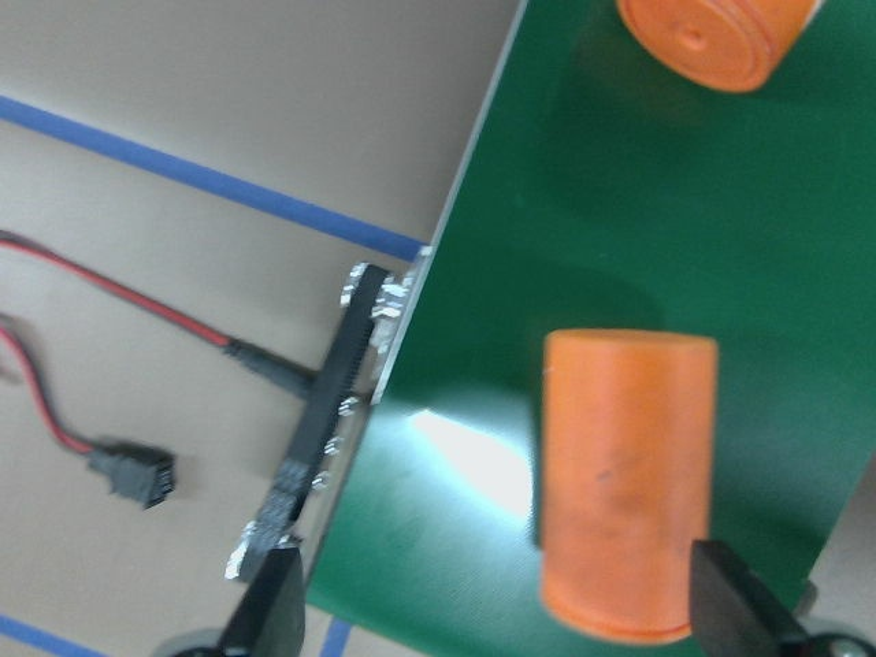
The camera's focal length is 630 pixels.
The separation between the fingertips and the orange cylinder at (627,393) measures 0.058 metres.
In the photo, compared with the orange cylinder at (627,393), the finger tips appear lower.
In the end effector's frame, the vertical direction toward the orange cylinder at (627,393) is up.
